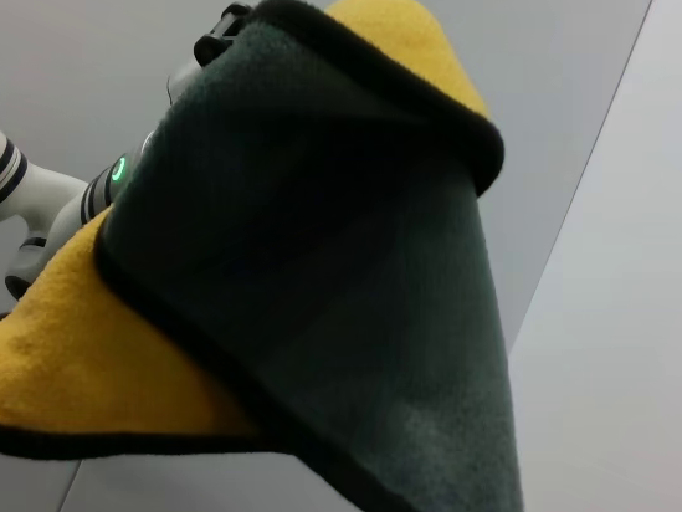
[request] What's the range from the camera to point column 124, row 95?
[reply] 66.4 centimetres
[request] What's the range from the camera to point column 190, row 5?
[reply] 68.1 centimetres
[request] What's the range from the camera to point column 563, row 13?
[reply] 82.6 centimetres
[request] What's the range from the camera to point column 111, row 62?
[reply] 65.8 centimetres
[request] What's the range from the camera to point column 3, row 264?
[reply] 63.5 centimetres
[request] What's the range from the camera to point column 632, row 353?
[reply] 70.5 centimetres
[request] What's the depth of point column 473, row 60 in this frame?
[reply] 78.9 centimetres
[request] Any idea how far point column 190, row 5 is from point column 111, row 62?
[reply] 8.9 centimetres
